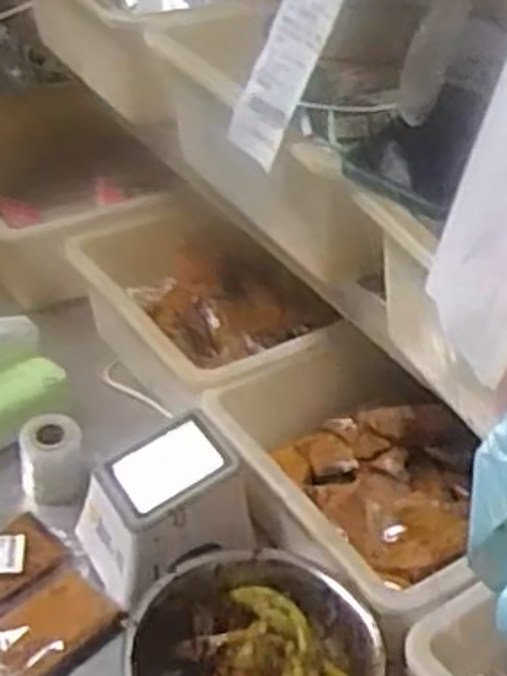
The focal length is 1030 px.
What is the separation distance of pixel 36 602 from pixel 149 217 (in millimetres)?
437

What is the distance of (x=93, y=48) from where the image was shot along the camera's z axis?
0.94m

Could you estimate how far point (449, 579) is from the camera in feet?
2.50

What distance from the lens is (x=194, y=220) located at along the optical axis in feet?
3.73

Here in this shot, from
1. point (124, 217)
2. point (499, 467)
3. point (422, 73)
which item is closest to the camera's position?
point (499, 467)

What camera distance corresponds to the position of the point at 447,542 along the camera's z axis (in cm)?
83.5

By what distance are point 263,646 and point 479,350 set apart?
383mm

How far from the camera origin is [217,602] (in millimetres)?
830

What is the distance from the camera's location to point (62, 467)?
95.2 centimetres

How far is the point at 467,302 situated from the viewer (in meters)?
0.52

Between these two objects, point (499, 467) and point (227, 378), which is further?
point (227, 378)

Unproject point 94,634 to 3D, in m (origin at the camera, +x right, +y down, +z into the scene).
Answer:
(-0.119, 0.223, 0.817)

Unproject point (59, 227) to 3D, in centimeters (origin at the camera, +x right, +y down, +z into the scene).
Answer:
(-21.1, -12.1, 113.2)

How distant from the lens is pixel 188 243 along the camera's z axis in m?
1.17

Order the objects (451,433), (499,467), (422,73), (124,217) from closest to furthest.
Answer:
(499,467)
(422,73)
(451,433)
(124,217)

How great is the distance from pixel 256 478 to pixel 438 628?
194mm

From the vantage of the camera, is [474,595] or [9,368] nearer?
[474,595]

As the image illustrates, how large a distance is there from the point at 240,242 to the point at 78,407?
0.841ft

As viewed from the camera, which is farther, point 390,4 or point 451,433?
point 451,433

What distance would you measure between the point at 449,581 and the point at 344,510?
0.608ft

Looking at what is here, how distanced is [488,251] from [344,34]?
1.290 feet

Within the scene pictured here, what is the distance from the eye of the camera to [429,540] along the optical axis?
851 millimetres

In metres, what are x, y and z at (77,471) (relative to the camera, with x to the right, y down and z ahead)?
(-0.159, 0.119, 0.961)
